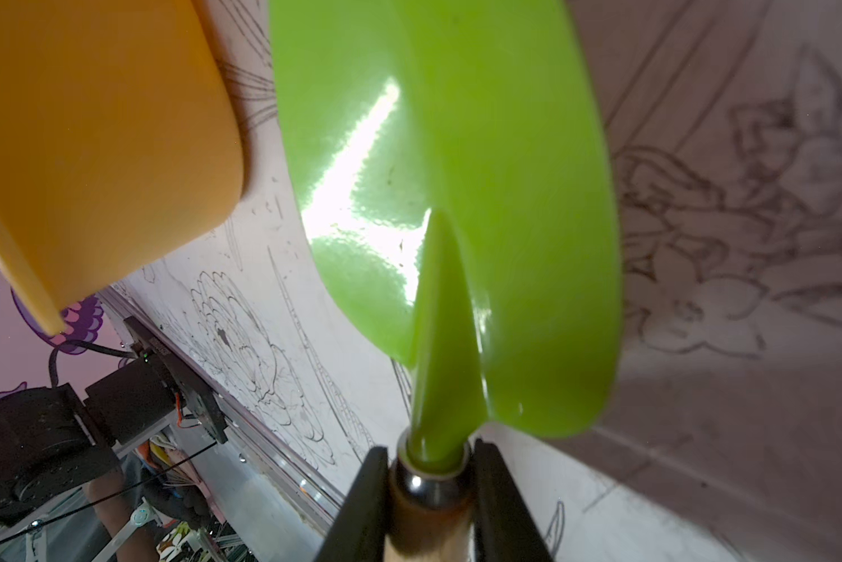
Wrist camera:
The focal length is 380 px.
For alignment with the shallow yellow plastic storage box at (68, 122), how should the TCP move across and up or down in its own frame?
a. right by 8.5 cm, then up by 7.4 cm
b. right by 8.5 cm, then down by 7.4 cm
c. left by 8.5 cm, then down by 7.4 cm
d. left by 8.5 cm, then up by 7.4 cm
d. left by 8.5 cm, then up by 7.4 cm
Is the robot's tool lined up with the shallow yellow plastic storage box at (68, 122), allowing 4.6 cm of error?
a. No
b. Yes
a. No
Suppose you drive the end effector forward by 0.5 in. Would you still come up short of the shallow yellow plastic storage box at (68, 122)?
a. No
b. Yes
b. Yes
